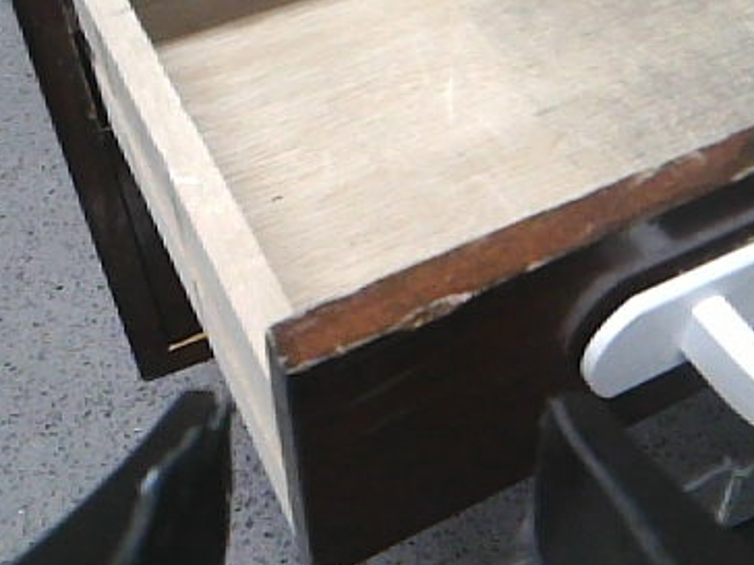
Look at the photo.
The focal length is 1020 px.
What is the Euclidean distance from the gripper fingertips to the drawer near (436, 27)?
[A] 10.8 centimeters
[B] 22.3 centimeters
B
